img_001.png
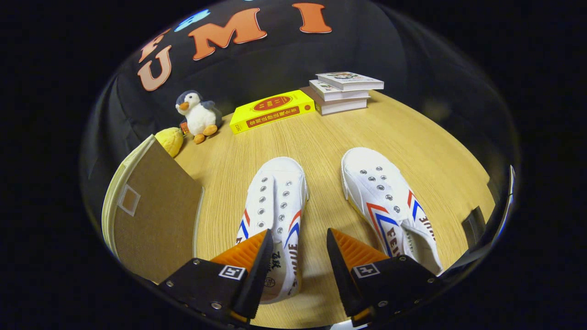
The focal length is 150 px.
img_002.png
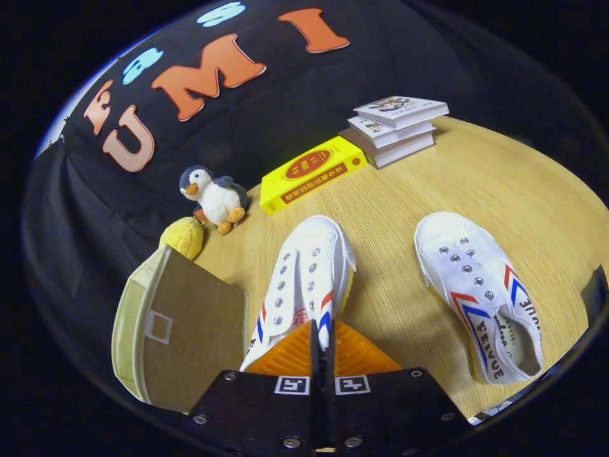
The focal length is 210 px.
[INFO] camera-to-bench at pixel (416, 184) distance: 0.312 m.
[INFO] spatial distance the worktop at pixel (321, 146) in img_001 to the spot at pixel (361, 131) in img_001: 0.110 m.
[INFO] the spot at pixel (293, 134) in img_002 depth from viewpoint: 0.656 m.
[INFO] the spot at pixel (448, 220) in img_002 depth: 0.184 m.
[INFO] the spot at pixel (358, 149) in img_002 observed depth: 0.421 m.
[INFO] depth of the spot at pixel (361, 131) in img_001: 0.318 m.
